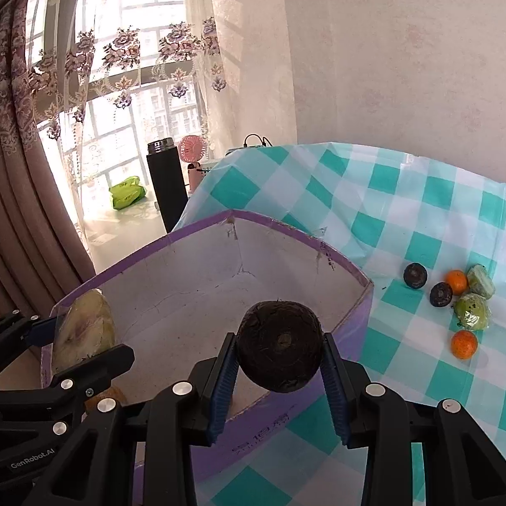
Q: Would you say the dark round fruit seen at (280, 336) is farther from the viewer than the dark fruit partly hidden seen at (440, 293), or closer to the viewer?
A: closer
Q: Is the width of the dark round fruit seen at (280, 336) small enough for fingers that open to 2 inches? Return a boolean.
A: true
Q: The dark round fruit seen at (280, 336) is staying where it is; to get the green fruit seen at (471, 308) there, must it go farther from the camera or closer to it?
A: closer
Q: Direction check: does moving the dark round fruit seen at (280, 336) to the dark fruit partly hidden mean going left or right in the image?
A: right
Q: right or left: where does the dark round fruit seen at (280, 336) have to go to get to the green fruit seen at (471, 308)?
A: right
